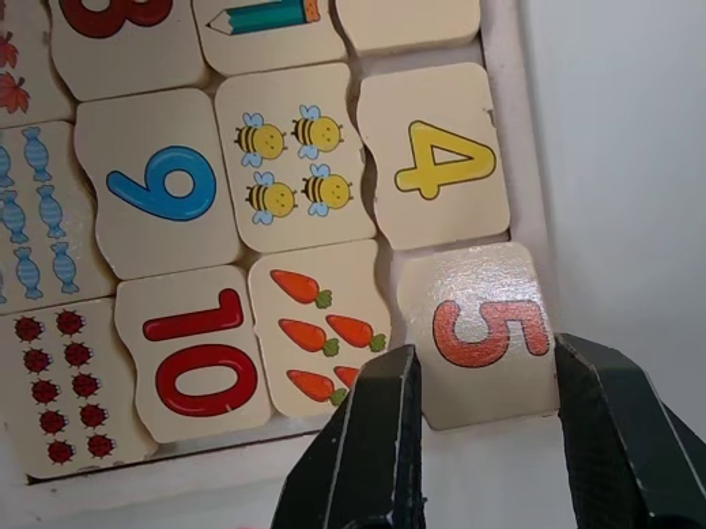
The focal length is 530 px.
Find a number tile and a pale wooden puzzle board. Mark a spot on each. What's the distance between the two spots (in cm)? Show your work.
Number tile: pixel (426, 121), depth ≈ 10.8 cm
Pale wooden puzzle board: pixel (248, 463), depth ≈ 12.1 cm
Offset in the image plane ≈ 8.3 cm
Depth offset = 12.1 − 10.8 = 1.3 cm
Distance = √(offset in the image plane² + depth offset²) = √(8.3² + 1.3²) = 8.4 cm
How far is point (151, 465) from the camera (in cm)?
11.9
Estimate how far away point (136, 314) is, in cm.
11.1
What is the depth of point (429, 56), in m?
0.11
